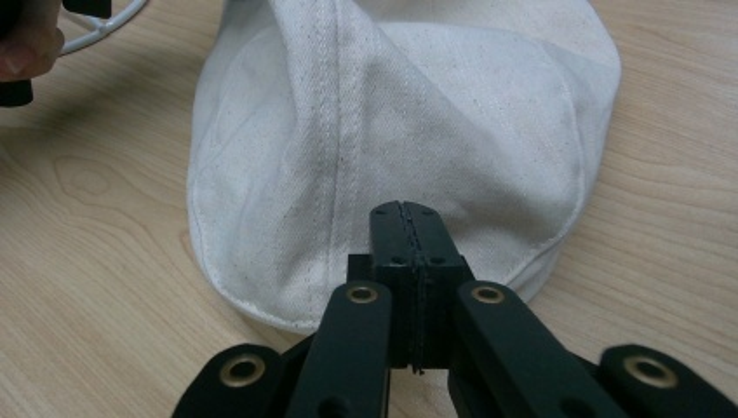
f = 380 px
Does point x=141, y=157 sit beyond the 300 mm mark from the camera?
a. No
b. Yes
a.
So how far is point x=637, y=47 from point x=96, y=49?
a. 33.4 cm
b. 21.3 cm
a.
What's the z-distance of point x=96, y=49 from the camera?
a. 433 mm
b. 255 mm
b.
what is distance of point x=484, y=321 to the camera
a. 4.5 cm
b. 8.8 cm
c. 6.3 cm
c.
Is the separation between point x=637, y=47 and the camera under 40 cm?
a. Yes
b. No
a.
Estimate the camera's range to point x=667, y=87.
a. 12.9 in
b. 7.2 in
b.
